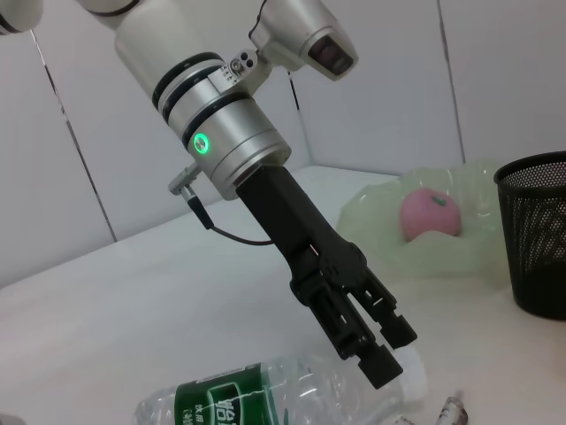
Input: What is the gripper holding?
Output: The gripper does not appear to be holding anything.
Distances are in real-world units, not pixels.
Input: need distance point <267, 405> to point <445, 350>
Output: 15.1cm
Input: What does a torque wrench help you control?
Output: It helps you control how tightly a bolt or nut is fastened.
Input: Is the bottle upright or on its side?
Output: The bottle is lying on its side.
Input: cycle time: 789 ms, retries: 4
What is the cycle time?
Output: 789 ms
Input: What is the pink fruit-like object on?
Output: A pale green plate
Input: How far off is the green plate near <371, 222> from the peach near <431, 213>?
Output: 7.0cm
Input: camera distance: point <189, 220> less than the green plate near <371, 222>? Yes or no?
Output: no
